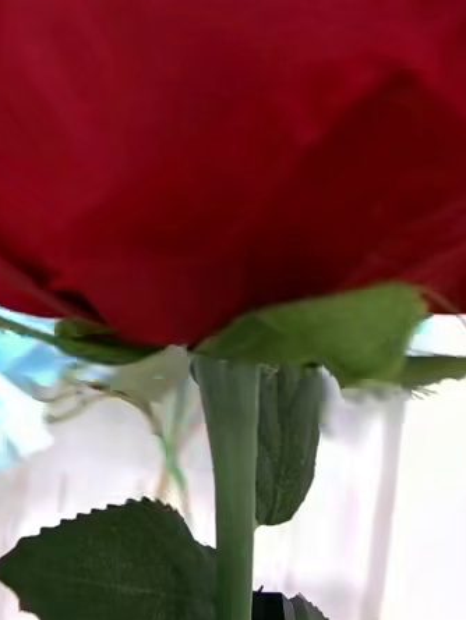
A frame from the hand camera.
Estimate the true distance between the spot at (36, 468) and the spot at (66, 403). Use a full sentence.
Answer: The actual distance between the spot at (36, 468) and the spot at (66, 403) is close to 0.047 m.
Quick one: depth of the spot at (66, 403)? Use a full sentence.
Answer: The estimated depth of the spot at (66, 403) from the camera is 0.361 m.
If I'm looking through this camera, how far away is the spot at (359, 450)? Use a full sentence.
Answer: The distance from the camera to the spot at (359, 450) is 0.376 m.
